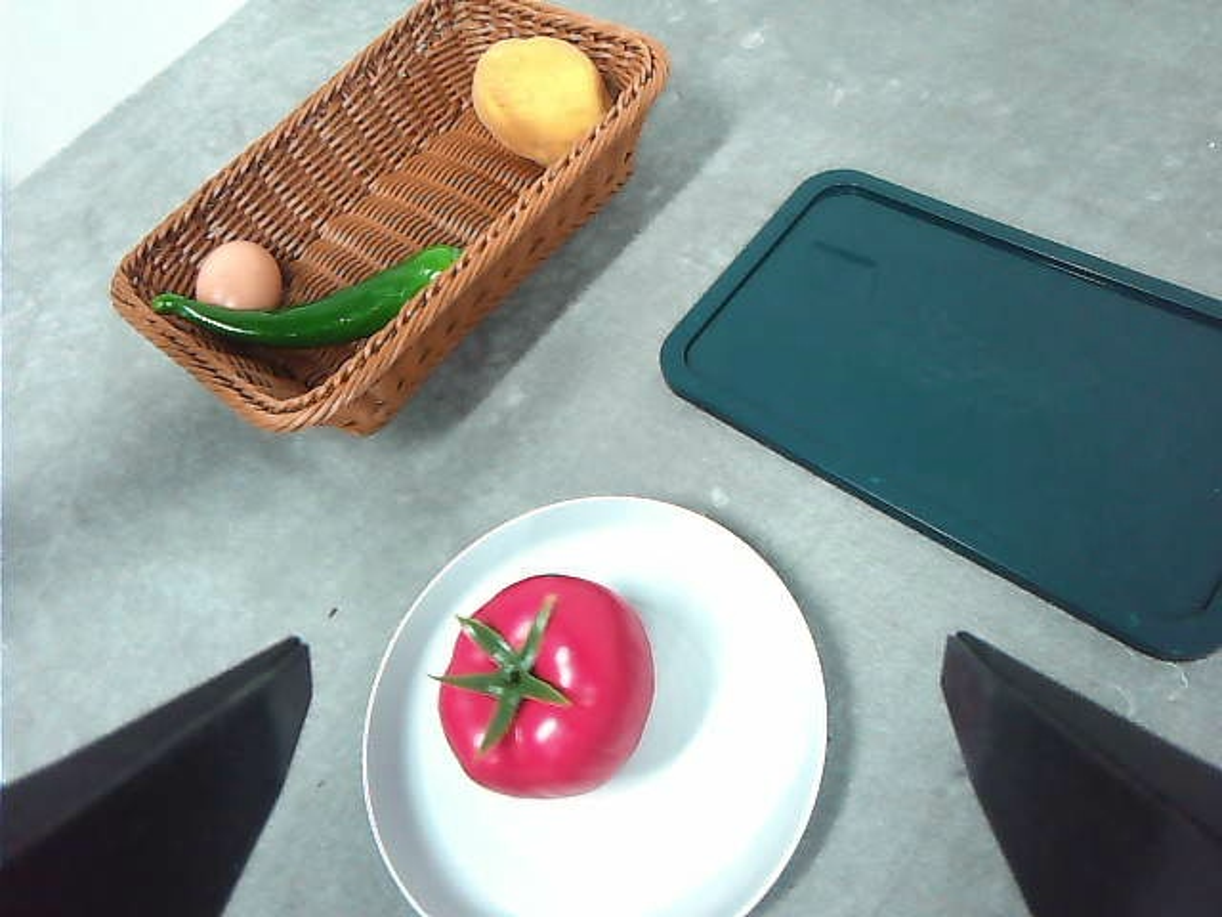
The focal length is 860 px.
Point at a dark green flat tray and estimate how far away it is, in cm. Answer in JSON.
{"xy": [995, 402], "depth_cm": 38.2}
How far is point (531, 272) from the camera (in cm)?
48.8
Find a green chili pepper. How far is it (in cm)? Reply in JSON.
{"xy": [314, 314], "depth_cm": 45.6}
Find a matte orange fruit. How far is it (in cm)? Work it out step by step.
Position in the image: (539, 98)
Edge pixels: (491, 134), (581, 52)
Span in the image = √((581 - 491)² + (134 - 52)²) = 122 px
Real span ≈ 6.7 cm
Distance from the camera = focal length × real span / span in the image = 860 × 6.7 / 122 = 47.2 cm
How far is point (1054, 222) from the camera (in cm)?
42.8
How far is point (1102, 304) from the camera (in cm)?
39.5
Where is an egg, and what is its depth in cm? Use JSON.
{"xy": [237, 274], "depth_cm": 47.1}
